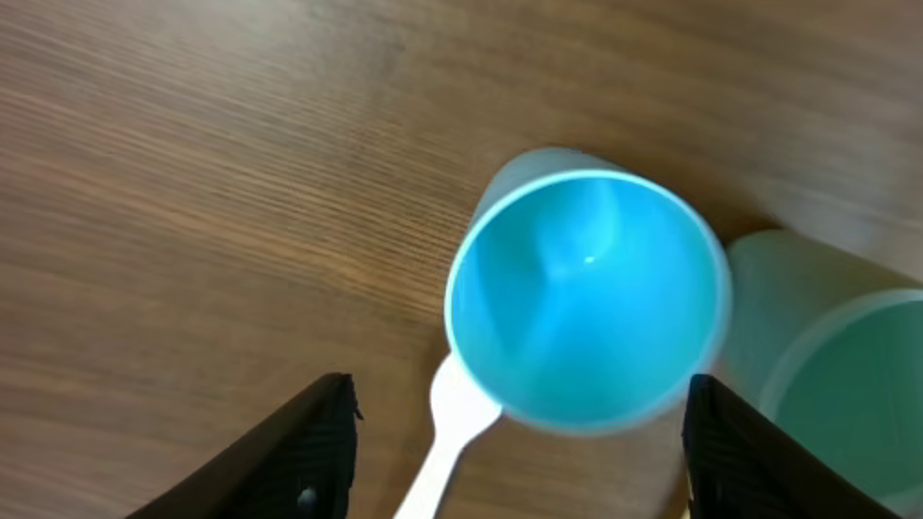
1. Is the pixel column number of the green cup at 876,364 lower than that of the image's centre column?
no
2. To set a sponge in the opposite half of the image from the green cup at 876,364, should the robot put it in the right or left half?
left
